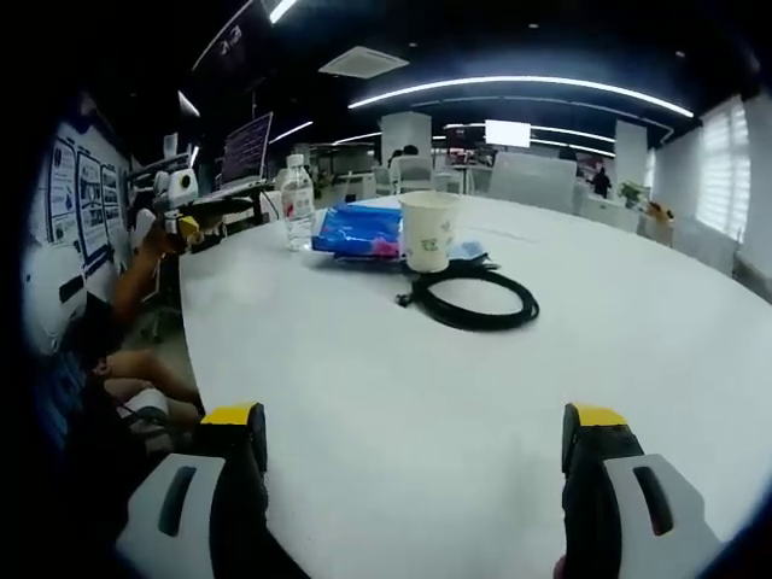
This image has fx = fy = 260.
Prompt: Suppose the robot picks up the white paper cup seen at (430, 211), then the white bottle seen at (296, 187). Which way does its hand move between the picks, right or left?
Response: left

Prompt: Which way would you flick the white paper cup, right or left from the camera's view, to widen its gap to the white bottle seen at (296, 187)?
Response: right

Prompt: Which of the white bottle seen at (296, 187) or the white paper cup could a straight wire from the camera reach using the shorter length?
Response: the white paper cup

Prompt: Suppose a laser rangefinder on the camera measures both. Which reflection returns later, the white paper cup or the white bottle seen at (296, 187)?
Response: the white bottle

